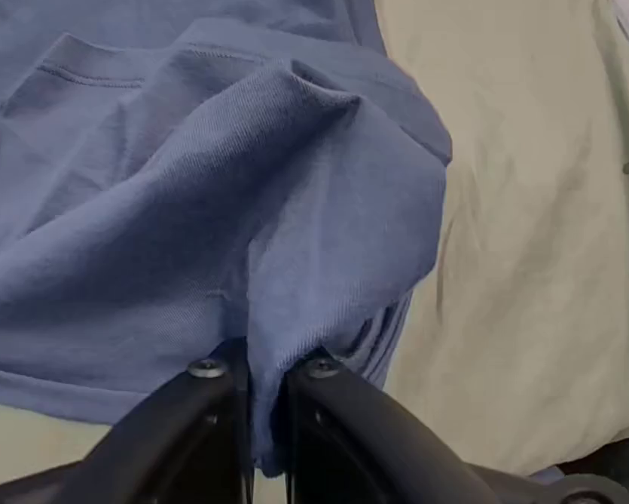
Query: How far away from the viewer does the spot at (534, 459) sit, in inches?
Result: 5.8 inches
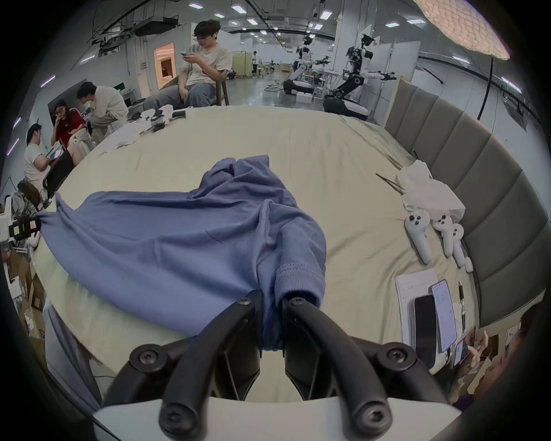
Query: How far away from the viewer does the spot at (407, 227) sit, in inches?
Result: 12.3 inches
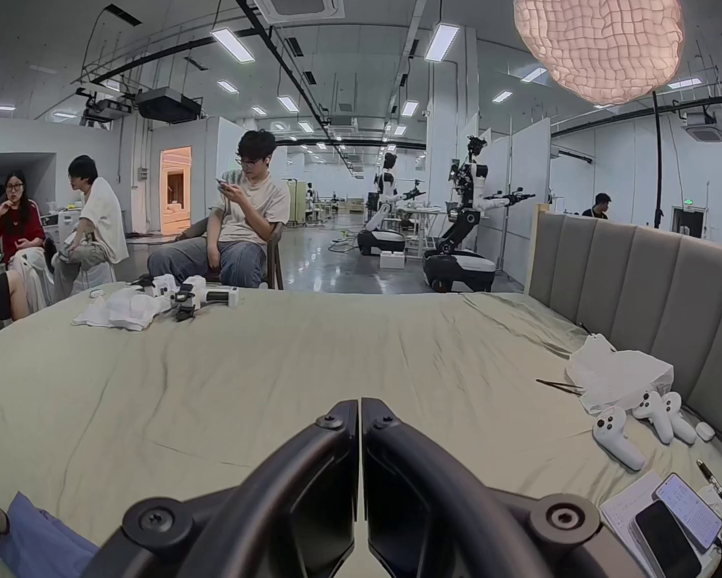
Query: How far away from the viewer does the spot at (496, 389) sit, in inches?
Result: 20.2 inches
